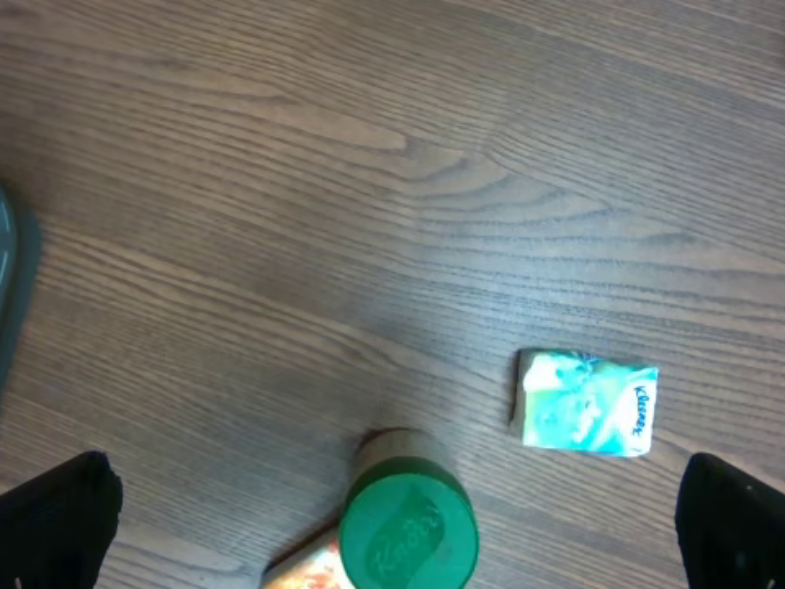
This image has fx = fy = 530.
To pick up the teal packet near <587, 395>, how wide is it across? Report lengths in cm.
=> 5.2 centimeters
Check the length of the teal packet near <587, 395>. Report lengths in cm.
=> 7.5 centimeters
